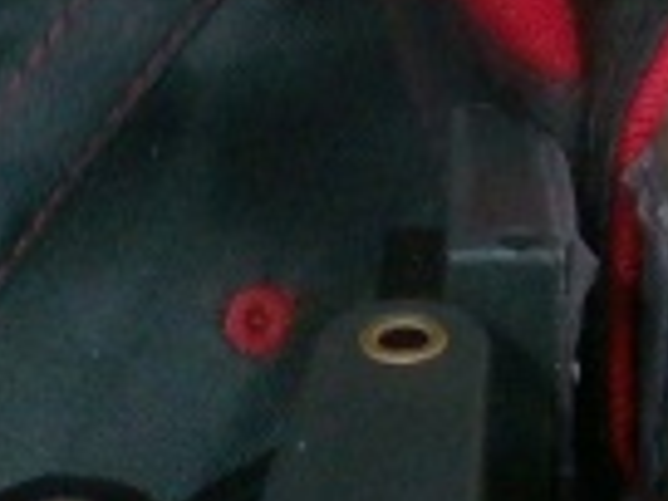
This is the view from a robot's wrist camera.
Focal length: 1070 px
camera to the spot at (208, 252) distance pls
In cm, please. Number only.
13.0
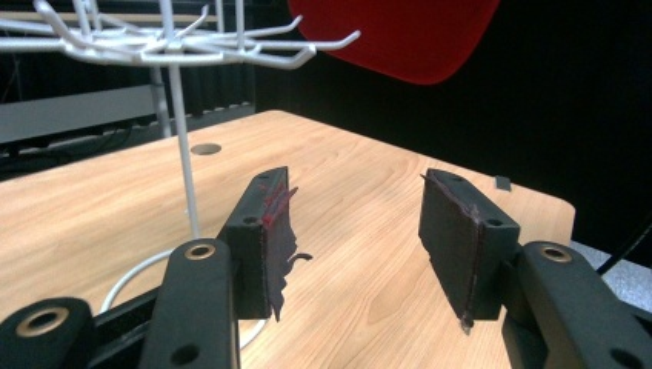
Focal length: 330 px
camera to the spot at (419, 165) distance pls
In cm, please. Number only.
55.6
